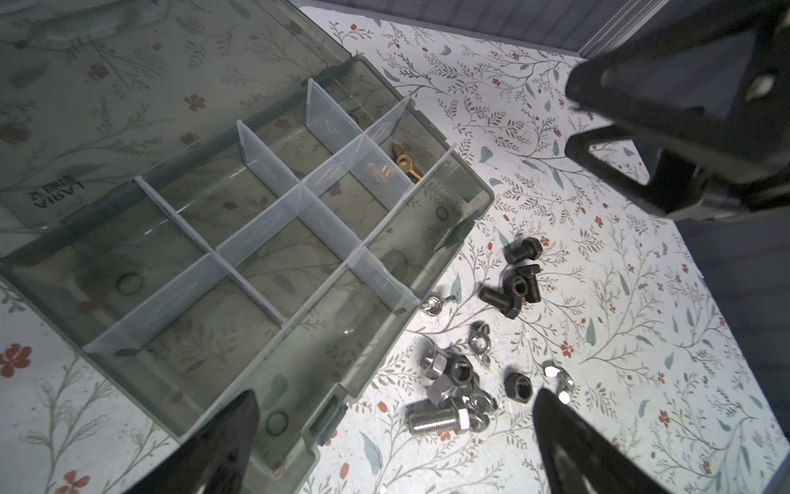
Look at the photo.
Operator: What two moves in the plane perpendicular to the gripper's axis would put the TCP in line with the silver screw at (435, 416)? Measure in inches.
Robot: 1.3 in to the right and 5.3 in down, then it's aligned.
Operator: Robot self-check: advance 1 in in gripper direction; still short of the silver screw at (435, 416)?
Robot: Yes.
